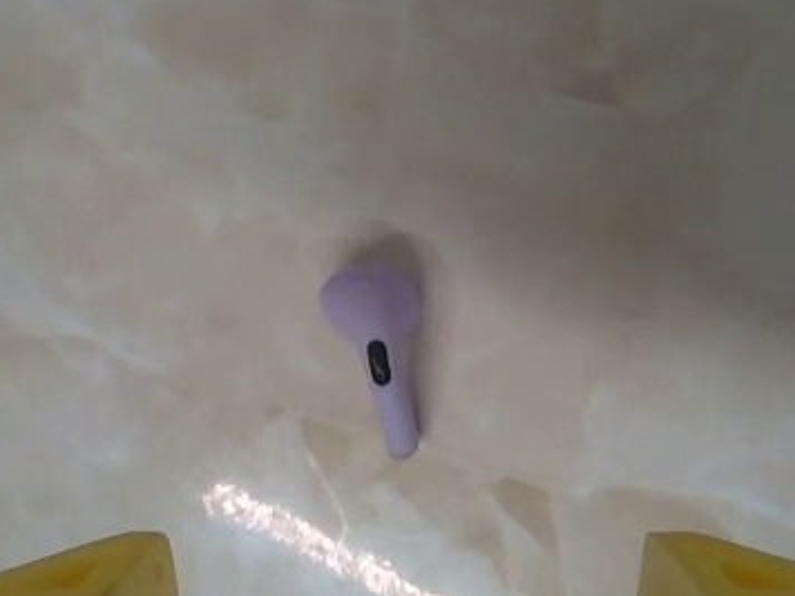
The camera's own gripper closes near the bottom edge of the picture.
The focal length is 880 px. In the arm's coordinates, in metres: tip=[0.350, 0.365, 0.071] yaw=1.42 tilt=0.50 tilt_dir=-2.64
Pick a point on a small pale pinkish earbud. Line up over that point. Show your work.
Small pale pinkish earbud: pixel (369, 300)
Where the gripper would land: (512, 435)
Offset right in the picture ≈ -0.023 m
Offset up in the picture ≈ 0.023 m
Picture right, in the arm's axes = (cos(yaw), sin(yaw)) = (cos(1.42), sin(1.42)) = (0.150, 0.989)
Picture up, in the arm's axes = (-sin(yaw), cos(yaw)) = (-0.989, 0.150)
Move = offset right × picture right + offset up × picture up = -0.023 × (0.150, 0.989) + 0.023 × (-0.989, 0.150) = (-0.026, -0.019) m
Goal = tip + move = (0.350, 0.365) + (-0.026, -0.019) = (0.324, 0.346) m
Distance to move = √((-0.026)² + (-0.019)²) = 0.032 m
Lined up already (within 0.02 m)? 0.032 ≥ 0.02, so no
